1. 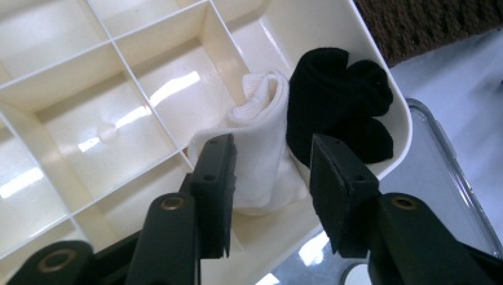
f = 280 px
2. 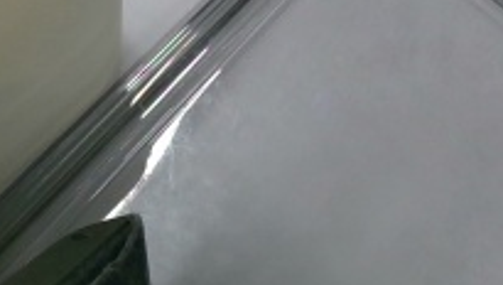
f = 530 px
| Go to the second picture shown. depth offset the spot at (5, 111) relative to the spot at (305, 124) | -5 centimetres |
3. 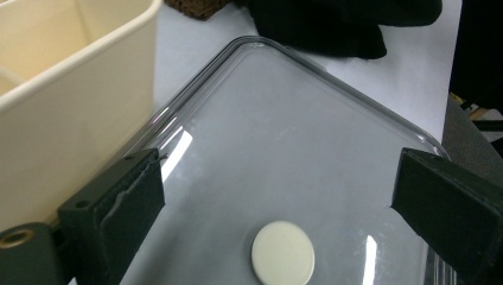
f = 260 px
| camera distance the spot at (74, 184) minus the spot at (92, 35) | -3 centimetres |
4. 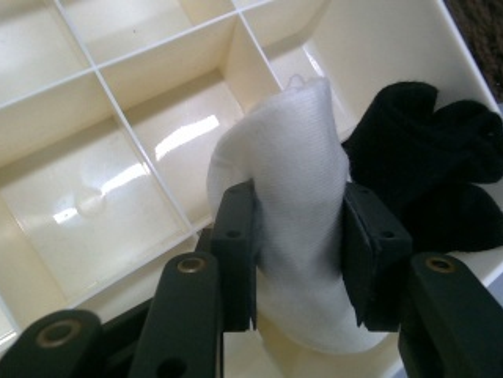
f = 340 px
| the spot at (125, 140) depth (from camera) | 16 centimetres |
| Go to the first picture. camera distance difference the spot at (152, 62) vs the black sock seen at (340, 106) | 5 centimetres |
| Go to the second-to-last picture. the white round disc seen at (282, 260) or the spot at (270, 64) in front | the white round disc seen at (282, 260) |
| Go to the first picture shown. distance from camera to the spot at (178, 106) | 19 centimetres |
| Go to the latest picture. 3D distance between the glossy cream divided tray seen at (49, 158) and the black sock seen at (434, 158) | 15 centimetres |
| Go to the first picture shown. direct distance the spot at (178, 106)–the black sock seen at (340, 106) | 11 centimetres |
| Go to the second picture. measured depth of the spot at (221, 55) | 16 centimetres |
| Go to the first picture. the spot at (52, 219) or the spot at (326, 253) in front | the spot at (52, 219) |
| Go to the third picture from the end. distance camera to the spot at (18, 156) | 13 centimetres |
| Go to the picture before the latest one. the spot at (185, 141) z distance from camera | 16 centimetres |
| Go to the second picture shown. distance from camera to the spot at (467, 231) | 15 centimetres |
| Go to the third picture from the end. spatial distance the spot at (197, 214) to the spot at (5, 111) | 5 centimetres |
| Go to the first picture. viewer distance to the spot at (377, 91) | 14 centimetres |
